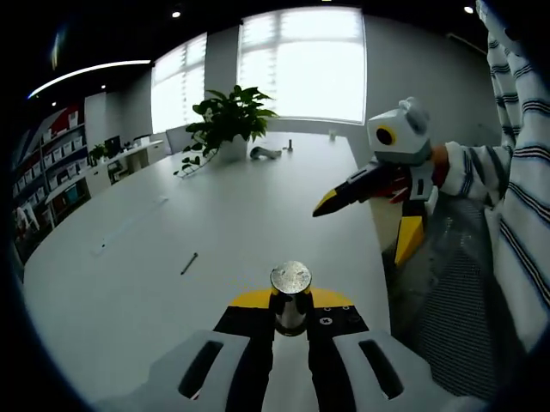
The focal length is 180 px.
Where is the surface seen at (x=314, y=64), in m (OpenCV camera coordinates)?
(0.337, -1.869, 1.774)

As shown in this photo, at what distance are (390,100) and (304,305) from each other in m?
2.414

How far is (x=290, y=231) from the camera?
0.350m

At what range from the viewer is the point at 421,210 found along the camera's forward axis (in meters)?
0.137

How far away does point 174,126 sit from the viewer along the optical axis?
2.804 m

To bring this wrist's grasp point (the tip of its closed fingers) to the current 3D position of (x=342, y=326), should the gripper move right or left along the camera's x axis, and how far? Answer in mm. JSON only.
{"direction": "right", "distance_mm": 21}

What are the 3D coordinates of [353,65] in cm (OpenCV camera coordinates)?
(82.7, -181.9, 164.3)

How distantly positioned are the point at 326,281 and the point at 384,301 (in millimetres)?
92

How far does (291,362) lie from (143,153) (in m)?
3.403

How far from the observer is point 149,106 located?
2.696m

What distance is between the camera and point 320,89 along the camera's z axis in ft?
6.364

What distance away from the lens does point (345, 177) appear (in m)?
0.625

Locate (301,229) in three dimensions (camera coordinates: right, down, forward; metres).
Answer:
(0.026, 0.039, 0.354)

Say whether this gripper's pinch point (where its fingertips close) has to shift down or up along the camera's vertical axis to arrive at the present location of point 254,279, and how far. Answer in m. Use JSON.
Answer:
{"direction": "down", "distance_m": 0.042}

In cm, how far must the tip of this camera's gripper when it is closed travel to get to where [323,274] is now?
15.4

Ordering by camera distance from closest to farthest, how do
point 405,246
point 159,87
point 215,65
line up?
point 405,246
point 215,65
point 159,87

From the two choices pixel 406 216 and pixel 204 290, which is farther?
pixel 204 290

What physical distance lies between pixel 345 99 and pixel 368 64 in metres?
0.596

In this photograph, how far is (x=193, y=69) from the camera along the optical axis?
7.070ft

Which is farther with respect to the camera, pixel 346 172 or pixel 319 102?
pixel 319 102

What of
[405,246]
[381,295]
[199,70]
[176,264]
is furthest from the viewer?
[199,70]

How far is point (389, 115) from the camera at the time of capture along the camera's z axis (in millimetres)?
172

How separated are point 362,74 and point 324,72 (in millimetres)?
488

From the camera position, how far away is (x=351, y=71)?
1.696 m

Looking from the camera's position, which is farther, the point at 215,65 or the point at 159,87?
the point at 159,87

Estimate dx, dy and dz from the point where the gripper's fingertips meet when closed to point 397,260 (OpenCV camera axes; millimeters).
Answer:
(88, -16, 12)

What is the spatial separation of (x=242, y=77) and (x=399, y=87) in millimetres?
2108
